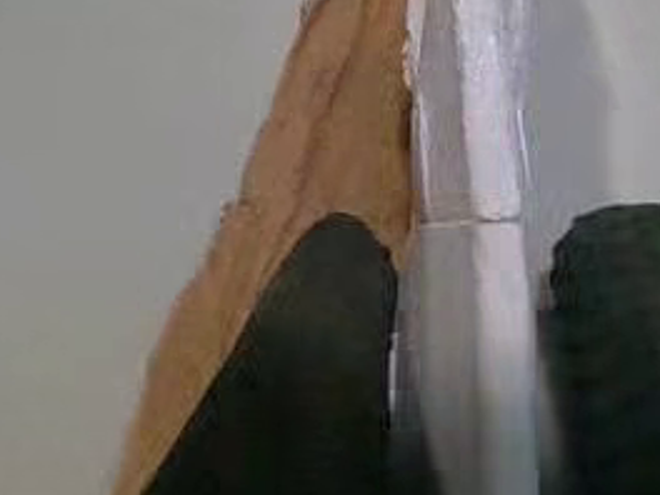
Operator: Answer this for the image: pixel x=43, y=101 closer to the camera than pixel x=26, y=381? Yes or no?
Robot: no
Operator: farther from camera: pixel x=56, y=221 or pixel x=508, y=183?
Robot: Pixel x=56, y=221, I'd say.
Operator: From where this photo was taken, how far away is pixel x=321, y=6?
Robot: 146 mm or so.
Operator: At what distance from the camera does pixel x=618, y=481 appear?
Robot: 68 mm or so.
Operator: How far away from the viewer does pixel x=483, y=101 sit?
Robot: I'd estimate 94 mm.
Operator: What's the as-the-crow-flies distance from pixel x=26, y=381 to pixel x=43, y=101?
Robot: Looks like 52 mm.
